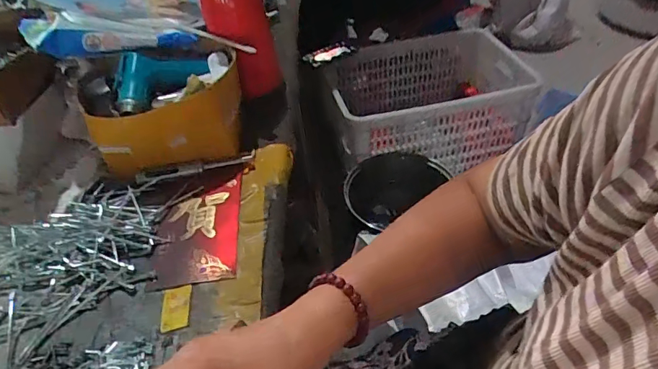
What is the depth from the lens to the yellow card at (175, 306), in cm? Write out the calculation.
Opposite edges: (177, 287), (172, 331)
Actual span across the view: about 3.9 cm
Span in the image = sqrt((177 - 172)^2 + (331 - 287)^2) = 44 px
Focal length: about 460 px
Distance from the camera = focal length * actual span / span in the image = 460 * 3.9 / 44 = 40.8 cm
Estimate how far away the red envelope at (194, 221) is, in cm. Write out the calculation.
Opposite edges: (196, 175), (195, 283)
Actual span across the view: about 11.4 cm
Span in the image = sqrt((196 - 195)^2 + (283 - 175)^2) = 108 px
Distance from the camera = focal length * actual span / span in the image = 460 * 11.4 / 108 = 48.6 cm
